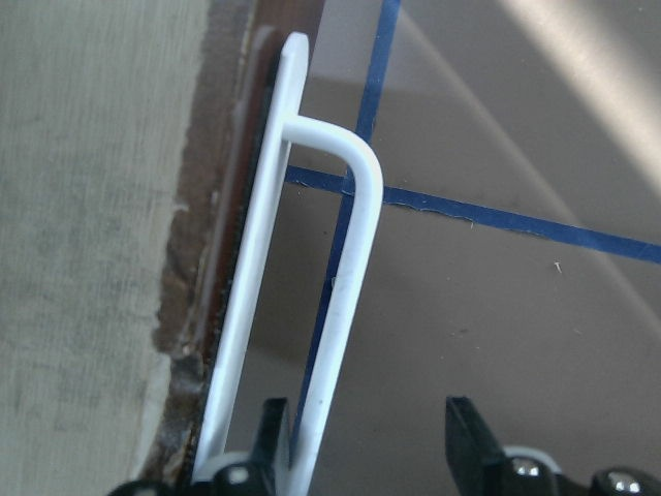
| depth at the spot at pixel (x=578, y=265) | 26.2 centimeters |
| Distance (the spot at pixel (x=263, y=343), the spot at pixel (x=458, y=311)) | 11.9 centimeters |
| estimated 3D distance, the spot at pixel (x=96, y=323) to the spot at pixel (x=578, y=265) | 23.7 centimeters |
| the spot at pixel (x=458, y=311) distance to camera | 27.5 centimeters |
| viewer distance to the spot at pixel (x=88, y=204) | 13.9 centimeters |
| the spot at pixel (x=96, y=323)-the spot at pixel (x=577, y=215) closer to camera | The spot at pixel (x=96, y=323) |
| d(the spot at pixel (x=88, y=204), the spot at pixel (x=636, y=328)) | 27.2 centimeters |
